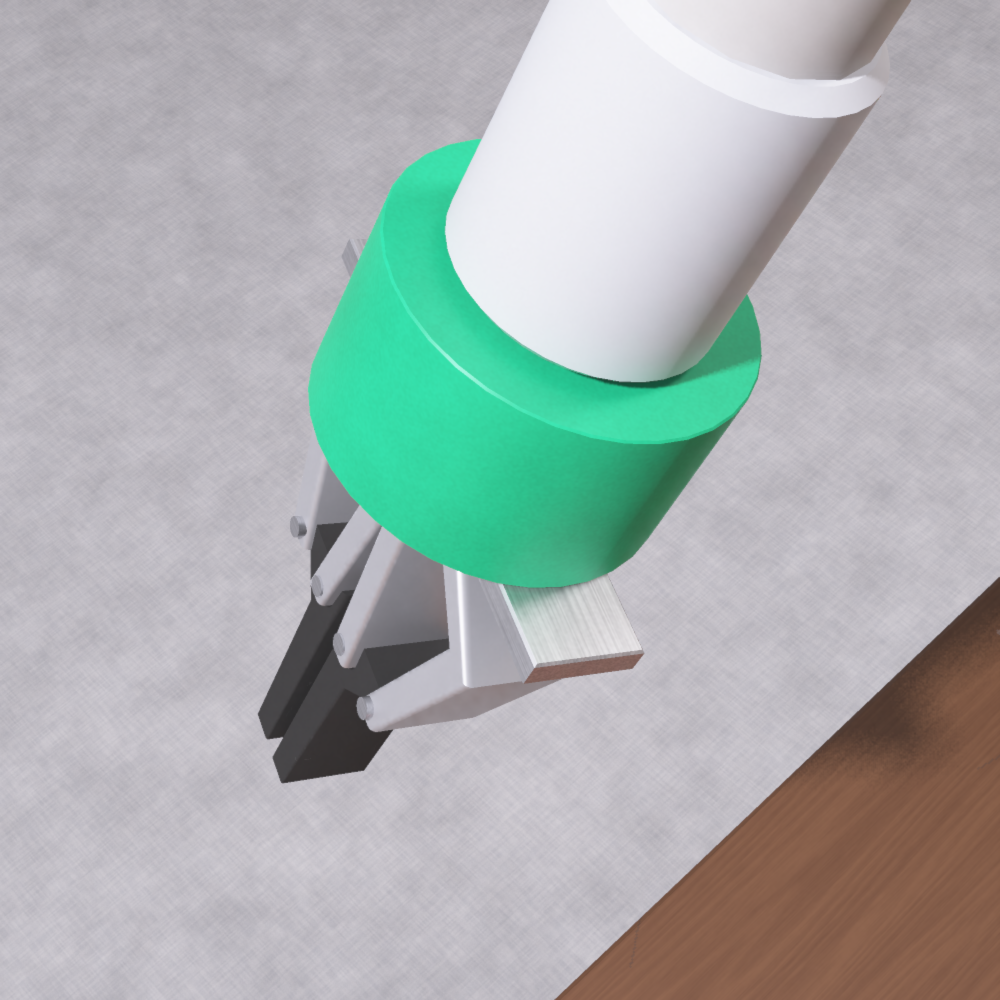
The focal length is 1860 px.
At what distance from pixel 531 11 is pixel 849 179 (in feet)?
1.48

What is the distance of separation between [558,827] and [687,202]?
1.30 metres

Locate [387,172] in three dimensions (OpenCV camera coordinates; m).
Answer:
(-0.121, -0.353, 2.007)

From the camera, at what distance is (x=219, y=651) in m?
1.67

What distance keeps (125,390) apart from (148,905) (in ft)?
1.84

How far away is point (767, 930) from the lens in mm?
549

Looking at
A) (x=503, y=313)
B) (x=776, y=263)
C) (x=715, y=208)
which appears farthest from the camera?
(x=776, y=263)

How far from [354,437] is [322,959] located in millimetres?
1235

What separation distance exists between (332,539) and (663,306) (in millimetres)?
122

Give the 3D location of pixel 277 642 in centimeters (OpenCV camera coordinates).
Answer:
(-19.9, 12.8, 166.4)

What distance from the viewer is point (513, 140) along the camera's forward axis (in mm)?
279

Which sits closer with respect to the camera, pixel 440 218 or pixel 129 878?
pixel 440 218

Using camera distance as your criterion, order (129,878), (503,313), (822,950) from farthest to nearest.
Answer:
(129,878), (822,950), (503,313)

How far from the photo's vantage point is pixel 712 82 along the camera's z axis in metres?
0.25

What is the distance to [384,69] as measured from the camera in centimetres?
210.7

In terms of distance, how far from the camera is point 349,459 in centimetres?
31.5

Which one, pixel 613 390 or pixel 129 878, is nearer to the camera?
pixel 613 390

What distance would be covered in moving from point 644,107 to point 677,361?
0.05m

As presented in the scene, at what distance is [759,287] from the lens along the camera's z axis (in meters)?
1.86

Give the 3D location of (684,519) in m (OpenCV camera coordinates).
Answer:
(0.168, 0.018, 1.699)

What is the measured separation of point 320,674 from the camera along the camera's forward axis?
387mm

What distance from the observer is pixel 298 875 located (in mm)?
1528

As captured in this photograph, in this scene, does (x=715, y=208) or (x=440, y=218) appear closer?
(x=715, y=208)
